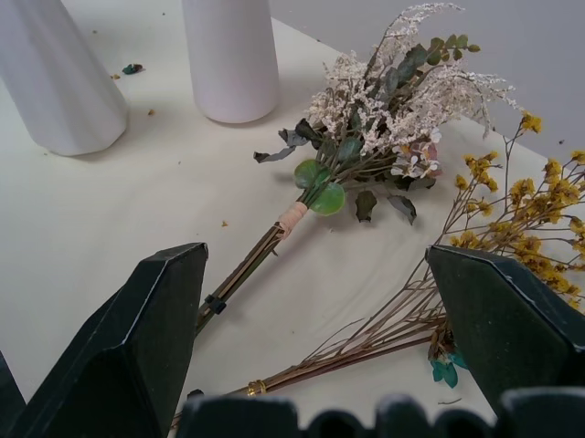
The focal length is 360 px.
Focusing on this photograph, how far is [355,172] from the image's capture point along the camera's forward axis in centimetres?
27.6

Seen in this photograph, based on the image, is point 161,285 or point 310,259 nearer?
point 161,285

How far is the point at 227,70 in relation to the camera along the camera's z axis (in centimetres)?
30.5

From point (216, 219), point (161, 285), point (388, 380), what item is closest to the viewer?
point (161, 285)

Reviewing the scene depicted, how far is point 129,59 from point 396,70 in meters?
0.296

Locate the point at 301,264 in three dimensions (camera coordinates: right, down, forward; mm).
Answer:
(9, 32, 255)

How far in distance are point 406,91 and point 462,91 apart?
4.5 centimetres

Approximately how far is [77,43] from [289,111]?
18.4cm

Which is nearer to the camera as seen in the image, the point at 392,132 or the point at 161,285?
the point at 161,285

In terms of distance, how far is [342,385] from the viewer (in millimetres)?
207

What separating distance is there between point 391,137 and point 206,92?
0.167m

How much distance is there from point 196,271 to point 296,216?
16.9cm

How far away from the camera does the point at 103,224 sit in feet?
0.889

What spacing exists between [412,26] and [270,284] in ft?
0.779

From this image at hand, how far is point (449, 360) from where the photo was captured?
21.3 cm

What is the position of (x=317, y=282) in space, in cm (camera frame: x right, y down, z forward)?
(2.0, 4.4, 24.7)

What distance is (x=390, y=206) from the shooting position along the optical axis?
0.285 meters

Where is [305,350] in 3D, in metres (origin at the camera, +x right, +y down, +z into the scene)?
(0.011, 0.081, 0.219)

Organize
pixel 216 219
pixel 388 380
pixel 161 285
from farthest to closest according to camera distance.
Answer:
1. pixel 216 219
2. pixel 388 380
3. pixel 161 285

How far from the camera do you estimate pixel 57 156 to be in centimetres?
31.5

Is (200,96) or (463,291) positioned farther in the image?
(200,96)

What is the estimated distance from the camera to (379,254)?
26.1cm

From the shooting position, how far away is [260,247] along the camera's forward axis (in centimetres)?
24.6
